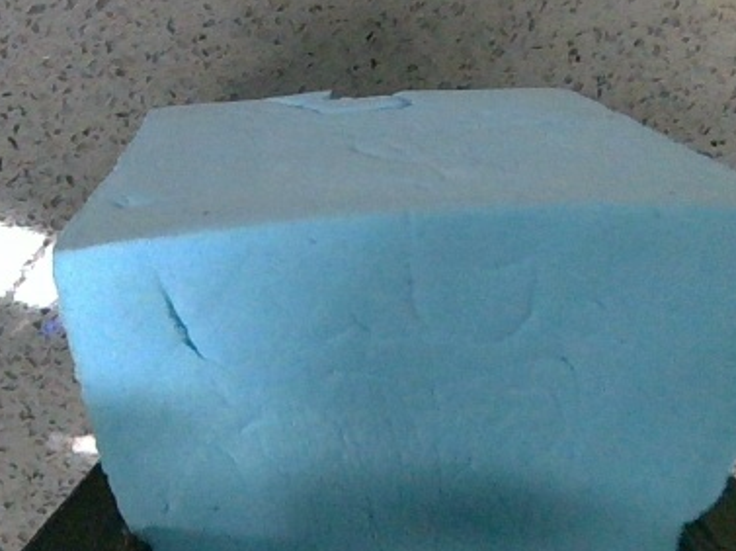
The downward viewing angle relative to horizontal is 74 deg.
